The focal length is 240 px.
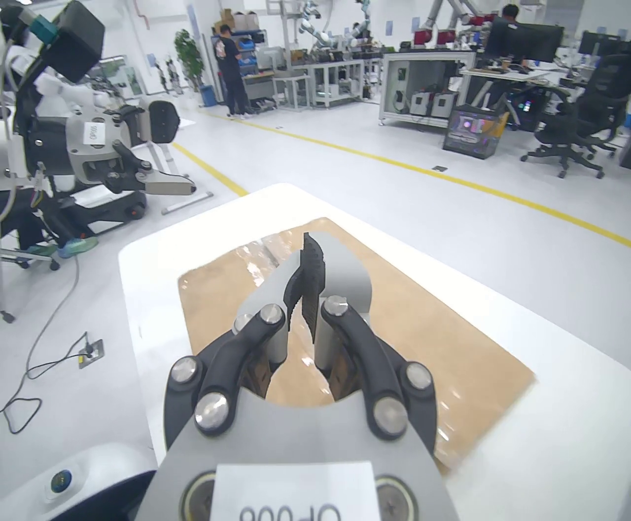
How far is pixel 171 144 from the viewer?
3.55 meters

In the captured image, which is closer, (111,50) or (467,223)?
(467,223)

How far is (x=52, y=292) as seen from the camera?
4.723ft

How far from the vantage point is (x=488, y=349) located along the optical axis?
20.0 cm

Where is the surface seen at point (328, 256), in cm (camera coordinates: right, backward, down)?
(1.0, -9.8, 0.0)

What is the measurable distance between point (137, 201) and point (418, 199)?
2287 mm

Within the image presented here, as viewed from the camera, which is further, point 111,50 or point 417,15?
point 111,50

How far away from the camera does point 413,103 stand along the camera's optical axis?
2.94 meters

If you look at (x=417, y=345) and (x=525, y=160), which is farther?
(x=525, y=160)

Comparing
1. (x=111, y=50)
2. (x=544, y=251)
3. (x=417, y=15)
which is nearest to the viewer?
(x=544, y=251)

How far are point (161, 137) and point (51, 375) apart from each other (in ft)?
4.61

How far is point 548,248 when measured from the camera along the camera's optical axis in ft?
4.29

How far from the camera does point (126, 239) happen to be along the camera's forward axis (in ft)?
5.92

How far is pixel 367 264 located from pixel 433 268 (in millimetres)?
267

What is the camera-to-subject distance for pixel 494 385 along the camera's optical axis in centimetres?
17.7

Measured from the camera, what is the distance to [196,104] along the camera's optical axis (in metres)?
5.96

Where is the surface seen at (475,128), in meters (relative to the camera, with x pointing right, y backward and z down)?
(1.779, -2.242, -1.304)

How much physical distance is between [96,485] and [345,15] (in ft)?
24.88

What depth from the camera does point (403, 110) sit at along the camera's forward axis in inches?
124.09

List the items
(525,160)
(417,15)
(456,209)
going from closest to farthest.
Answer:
(456,209)
(525,160)
(417,15)

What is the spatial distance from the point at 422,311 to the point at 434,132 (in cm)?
358.2

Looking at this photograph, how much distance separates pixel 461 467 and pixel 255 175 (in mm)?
2547

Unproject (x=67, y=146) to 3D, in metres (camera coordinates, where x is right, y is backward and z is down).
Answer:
(-0.233, -0.221, -0.110)
